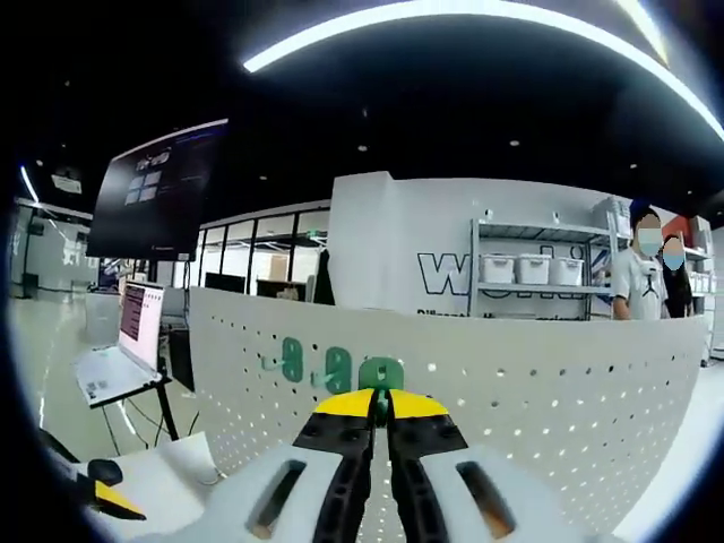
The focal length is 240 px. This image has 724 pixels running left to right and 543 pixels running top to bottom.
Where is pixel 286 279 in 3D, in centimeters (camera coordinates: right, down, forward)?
(-150.5, 4.0, 381.5)

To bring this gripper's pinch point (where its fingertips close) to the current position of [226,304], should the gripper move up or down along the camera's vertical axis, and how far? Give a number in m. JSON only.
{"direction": "up", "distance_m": 0.022}

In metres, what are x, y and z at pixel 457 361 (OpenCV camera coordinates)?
(0.058, 0.060, 0.158)

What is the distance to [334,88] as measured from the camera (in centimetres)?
163.1

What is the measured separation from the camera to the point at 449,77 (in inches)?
54.17

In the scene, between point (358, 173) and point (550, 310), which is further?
point (358, 173)

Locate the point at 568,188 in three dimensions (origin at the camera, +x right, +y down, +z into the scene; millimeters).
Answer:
(2386, -1112, 2108)

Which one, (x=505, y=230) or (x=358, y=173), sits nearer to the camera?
(x=505, y=230)

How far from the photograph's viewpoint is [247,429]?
234 mm

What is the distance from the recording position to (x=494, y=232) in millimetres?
2128

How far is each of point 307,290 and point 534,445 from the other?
9.164 ft

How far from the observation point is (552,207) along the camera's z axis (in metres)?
2.183

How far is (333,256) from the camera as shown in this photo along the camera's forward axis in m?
2.856

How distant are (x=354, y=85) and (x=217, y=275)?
7.723ft

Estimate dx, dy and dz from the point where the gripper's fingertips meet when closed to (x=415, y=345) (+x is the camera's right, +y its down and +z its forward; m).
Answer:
(0.017, -0.005, 0.042)

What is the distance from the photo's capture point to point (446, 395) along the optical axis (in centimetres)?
15.8

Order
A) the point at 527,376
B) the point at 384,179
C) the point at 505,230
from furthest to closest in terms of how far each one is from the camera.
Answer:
1. the point at 384,179
2. the point at 505,230
3. the point at 527,376

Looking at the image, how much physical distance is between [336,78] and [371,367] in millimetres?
2272

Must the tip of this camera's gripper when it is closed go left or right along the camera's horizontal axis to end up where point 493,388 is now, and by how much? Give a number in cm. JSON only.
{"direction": "right", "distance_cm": 7.4}

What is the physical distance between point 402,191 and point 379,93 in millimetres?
1343

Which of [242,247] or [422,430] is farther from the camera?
[242,247]

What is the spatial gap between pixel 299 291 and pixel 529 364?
3.134m

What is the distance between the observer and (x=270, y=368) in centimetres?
21.9

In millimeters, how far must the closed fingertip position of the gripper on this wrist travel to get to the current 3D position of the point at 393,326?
53

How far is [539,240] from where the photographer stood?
7.106 feet

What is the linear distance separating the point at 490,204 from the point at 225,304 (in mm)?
2833

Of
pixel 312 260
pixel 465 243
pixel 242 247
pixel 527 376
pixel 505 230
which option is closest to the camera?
pixel 527 376
